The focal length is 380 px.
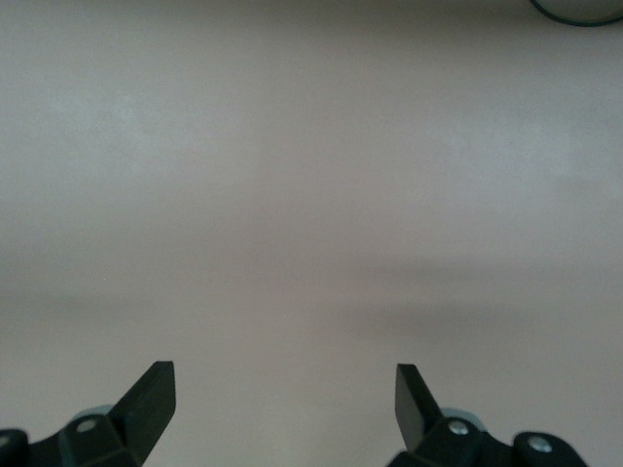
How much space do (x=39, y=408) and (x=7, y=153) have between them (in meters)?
0.393

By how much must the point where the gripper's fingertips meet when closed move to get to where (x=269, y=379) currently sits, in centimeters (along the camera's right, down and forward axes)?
(-6.1, 17.3, 43.9)

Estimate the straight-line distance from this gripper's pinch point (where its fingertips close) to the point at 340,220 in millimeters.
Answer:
423

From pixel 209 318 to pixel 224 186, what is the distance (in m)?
0.206

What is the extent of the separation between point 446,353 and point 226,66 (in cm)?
55.8

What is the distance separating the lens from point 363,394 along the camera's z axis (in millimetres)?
615

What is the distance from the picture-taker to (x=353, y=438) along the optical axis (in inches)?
24.57

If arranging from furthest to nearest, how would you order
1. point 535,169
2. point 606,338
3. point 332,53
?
point 606,338, point 535,169, point 332,53

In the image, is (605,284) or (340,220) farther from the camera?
(605,284)

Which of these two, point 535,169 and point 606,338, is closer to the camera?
point 535,169

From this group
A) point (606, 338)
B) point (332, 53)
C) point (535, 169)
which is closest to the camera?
point (332, 53)

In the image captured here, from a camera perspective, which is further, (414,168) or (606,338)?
(606,338)

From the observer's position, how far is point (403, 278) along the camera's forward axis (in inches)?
23.34

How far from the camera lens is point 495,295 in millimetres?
604

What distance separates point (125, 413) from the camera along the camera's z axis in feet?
0.372

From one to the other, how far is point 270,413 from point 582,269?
0.560 metres

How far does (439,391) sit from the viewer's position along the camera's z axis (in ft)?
2.036

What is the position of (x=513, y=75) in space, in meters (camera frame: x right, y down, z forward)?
(0.299, -0.240, 0.560)

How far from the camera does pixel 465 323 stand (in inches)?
23.93

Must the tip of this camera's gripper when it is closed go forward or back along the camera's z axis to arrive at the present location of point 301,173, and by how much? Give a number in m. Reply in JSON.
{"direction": "forward", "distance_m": 0.398}

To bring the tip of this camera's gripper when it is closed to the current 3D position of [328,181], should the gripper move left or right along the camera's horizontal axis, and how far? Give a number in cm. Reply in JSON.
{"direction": "right", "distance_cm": 3.3}

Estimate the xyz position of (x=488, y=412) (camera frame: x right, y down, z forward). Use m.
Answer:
(0.294, 0.299, 0.630)

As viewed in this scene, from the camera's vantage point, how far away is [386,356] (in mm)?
608

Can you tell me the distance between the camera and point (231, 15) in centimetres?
52.5

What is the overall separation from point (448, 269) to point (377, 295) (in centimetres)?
12.0

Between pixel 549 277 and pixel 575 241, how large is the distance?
71mm

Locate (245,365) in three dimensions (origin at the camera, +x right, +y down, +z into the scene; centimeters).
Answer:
(-10.8, 20.7, 59.7)
